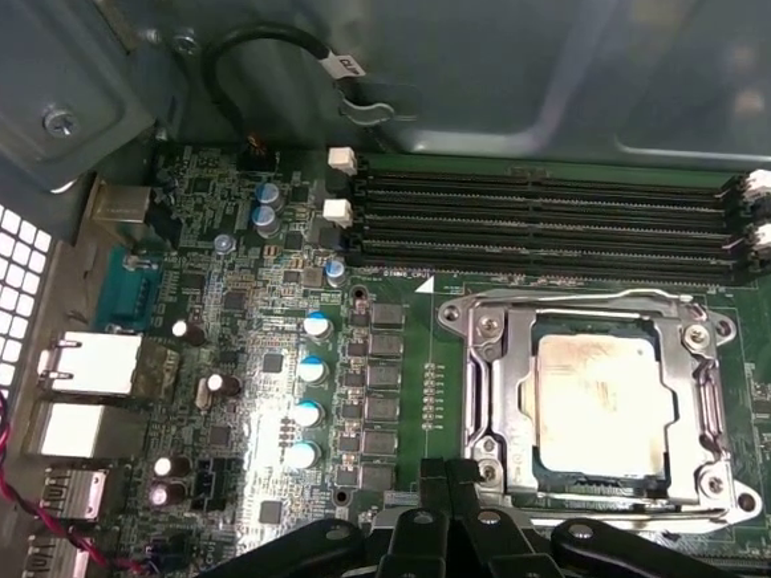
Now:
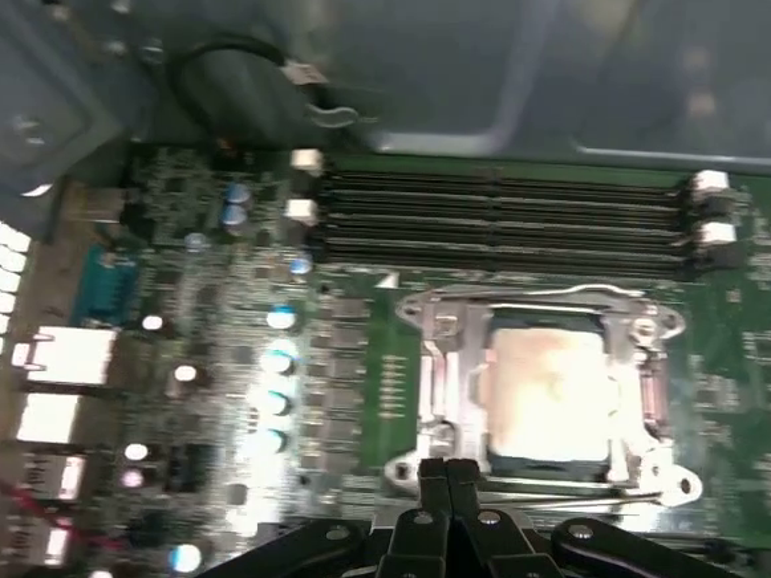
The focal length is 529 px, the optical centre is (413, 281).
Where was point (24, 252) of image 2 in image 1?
[44, 252]
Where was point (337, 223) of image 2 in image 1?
[372, 224]
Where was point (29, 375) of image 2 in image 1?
[54, 384]
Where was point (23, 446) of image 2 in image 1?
[44, 460]
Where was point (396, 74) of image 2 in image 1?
[438, 68]
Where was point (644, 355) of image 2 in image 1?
[697, 364]
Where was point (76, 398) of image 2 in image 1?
[99, 408]
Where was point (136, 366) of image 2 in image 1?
[161, 375]
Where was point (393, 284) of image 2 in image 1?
[430, 288]
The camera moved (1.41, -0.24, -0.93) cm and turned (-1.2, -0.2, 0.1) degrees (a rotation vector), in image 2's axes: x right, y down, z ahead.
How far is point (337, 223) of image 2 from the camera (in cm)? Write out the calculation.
Same point in image 1: (372, 224)
Lens distortion: small
With the camera's turn undone = (372, 224) rotated by (1.2, 0.2, -0.1) degrees = (374, 213)
Disparity in x = 374 - 337 = 37 px
Pixels from centre = 374 - 413 = -39 px
Depth = (focal length * move right - pixels from centre * move ahead) / disparity = (529 * 1.41 - (-39) * (-0.93)) / 37 = (745.89 - 36.27) / 37 = 709.62 / 37 = 19.2 cm
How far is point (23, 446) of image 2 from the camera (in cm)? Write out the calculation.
Same point in image 1: (44, 460)
Lens distortion: small
With the camera's turn undone = (44, 460) rotated by (1.2, 0.2, -0.1) degrees = (50, 448)
Disparity in x = 50 - 23 = 27 px
Pixels from centre = 50 - 413 = -363 px
Depth = (focal length * move right - pixels from centre * move ahead) / disparity = (529 * 1.41 - (-363) * (-0.93)) / 27 = (745.89 - 337.59) / 27 = 408.3 / 27 = 15.1 cm
